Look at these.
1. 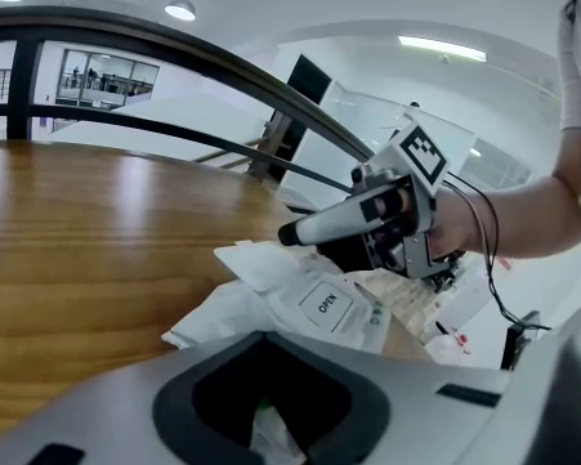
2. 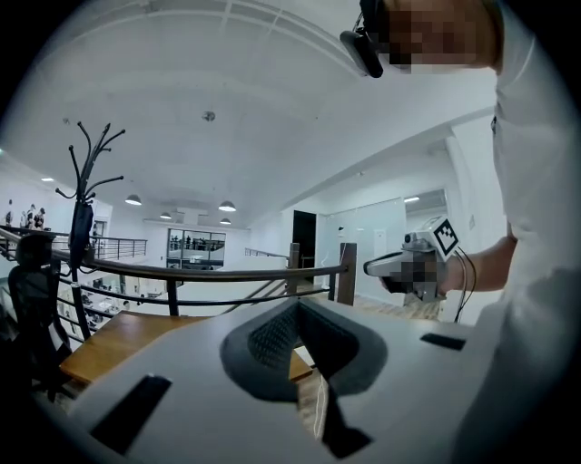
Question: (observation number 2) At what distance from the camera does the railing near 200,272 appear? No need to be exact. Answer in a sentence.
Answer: It's roughly 0.8 meters from the lens.

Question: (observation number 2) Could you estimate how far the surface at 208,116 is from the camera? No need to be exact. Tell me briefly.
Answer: Close to 1.4 meters.

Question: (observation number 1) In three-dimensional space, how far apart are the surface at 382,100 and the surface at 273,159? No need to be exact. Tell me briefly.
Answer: 3.7 meters

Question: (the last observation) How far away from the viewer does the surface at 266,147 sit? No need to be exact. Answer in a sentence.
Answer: It's 3.1 meters away.

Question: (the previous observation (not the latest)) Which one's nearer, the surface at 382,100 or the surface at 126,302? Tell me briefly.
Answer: the surface at 126,302

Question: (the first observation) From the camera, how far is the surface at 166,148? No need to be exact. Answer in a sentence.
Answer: The surface at 166,148 sits about 1.6 meters away.

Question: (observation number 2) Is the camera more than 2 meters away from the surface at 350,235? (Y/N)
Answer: Y

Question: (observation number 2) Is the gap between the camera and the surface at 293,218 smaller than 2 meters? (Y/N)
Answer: N

